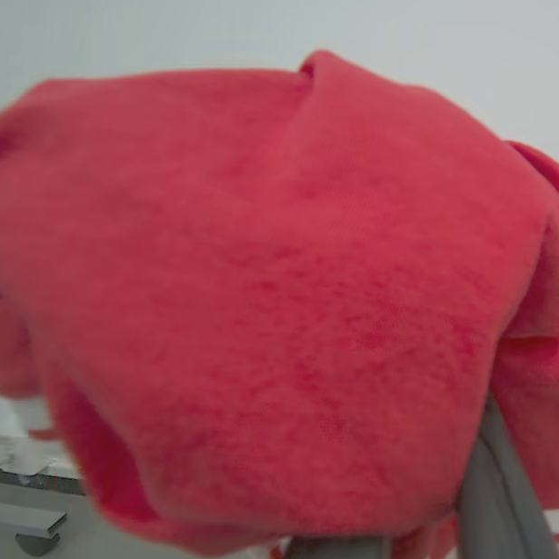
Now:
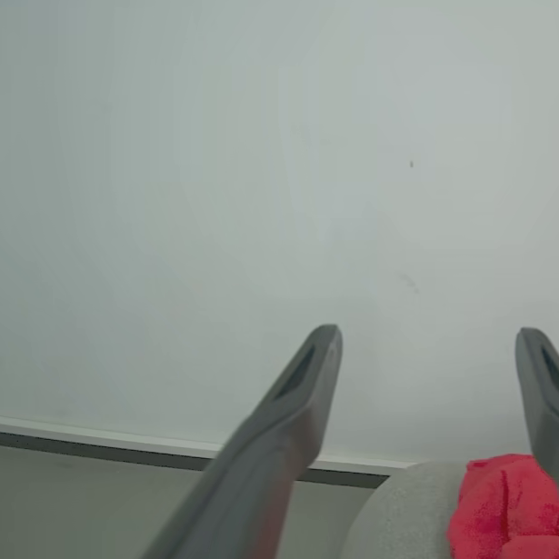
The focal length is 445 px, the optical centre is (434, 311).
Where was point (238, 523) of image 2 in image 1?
on the gripper
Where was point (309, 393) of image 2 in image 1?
moved
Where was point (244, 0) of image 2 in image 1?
[383, 53]
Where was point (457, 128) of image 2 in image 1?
out of view
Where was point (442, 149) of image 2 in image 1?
out of view
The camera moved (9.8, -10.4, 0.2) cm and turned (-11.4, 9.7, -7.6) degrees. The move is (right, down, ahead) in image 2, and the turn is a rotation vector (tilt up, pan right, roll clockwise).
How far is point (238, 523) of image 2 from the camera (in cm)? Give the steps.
In image 1: it moves with the camera, so can't triangulate
Depth by eye ≈ 6.2 cm
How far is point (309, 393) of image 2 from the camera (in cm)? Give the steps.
In image 1: it moved, so can't triangulate
Depth by eye ≈ 8.6 cm
